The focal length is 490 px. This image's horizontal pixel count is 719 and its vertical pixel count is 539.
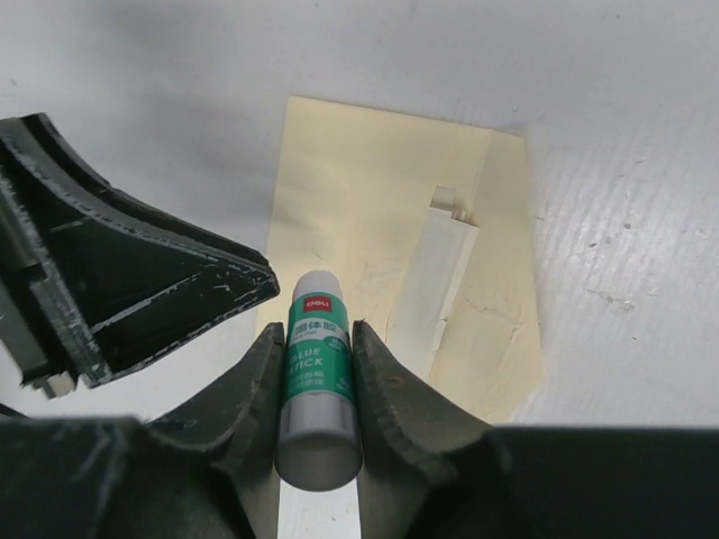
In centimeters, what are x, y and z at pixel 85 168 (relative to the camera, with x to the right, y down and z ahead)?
(-11.9, -4.4, 19.9)

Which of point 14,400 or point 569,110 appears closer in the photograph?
point 569,110

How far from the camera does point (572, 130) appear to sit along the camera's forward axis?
0.237 meters

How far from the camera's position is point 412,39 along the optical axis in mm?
246

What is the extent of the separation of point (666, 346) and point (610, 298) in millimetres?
35

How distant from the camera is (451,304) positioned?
0.268 metres

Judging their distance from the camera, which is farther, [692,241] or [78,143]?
[78,143]

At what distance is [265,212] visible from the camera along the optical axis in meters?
0.288

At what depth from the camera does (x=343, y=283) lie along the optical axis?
0.925 ft

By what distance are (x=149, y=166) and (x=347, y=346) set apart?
23.2 centimetres

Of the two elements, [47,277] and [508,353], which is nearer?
[47,277]

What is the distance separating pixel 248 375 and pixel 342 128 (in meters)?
0.196

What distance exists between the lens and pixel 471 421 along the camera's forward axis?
2.99 inches

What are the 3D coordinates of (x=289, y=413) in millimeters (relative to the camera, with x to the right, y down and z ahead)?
(-16, 33, 108)

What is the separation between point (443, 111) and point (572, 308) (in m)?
0.120

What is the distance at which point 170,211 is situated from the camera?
1.006ft

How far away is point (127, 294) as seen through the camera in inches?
7.27

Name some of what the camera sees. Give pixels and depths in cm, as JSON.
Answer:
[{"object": "green-and-white glue stick", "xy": [319, 365], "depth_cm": 12.1}]
